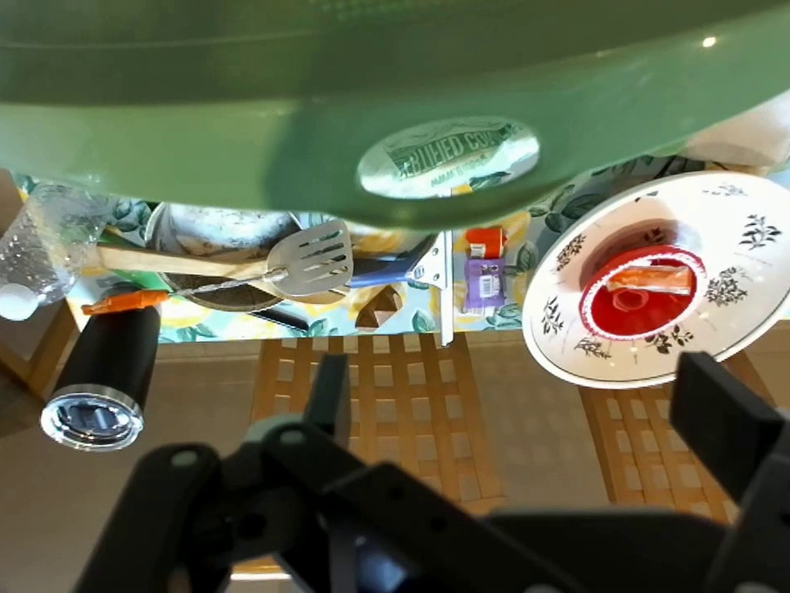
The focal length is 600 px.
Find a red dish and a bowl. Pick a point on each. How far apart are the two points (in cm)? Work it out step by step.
Red dish: pixel (630, 318), depth ~ 74.9 cm
Bowl: pixel (766, 273), depth ~ 72.4 cm
Difference in the image plane ~ 16.2 cm
Depth difference = 74.9 - 72.4 = 2.5 cm
Distance = sqrt(difference in the image plane**2 + depth difference**2) = sqrt(16.2**2 + 2.5**2) = 16.4 cm
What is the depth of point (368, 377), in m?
1.050
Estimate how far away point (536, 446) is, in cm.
144.8
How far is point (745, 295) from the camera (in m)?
0.752
